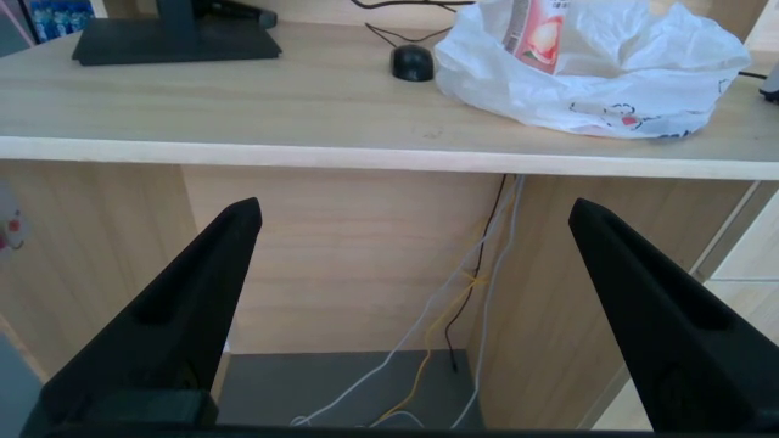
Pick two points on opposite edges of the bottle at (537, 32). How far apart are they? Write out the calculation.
Actual size ≈ 5.5 cm
Edge pixels: (509, 26), (559, 37)
Size in the image = √((559 - 509)² + (37 - 26)²) = 51 px
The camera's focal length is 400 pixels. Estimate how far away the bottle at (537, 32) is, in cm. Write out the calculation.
Distance from the camera = focal length × actual size / size in the image = 400 × 5.5 / 51 = 43.1 cm
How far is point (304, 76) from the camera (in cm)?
47.0
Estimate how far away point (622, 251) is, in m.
0.104
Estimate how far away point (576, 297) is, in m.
0.701
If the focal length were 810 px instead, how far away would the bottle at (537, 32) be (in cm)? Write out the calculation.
Distance from the camera = focal length × actual size / size in the image = 810 × 5.5 / 51 = 87.4 cm
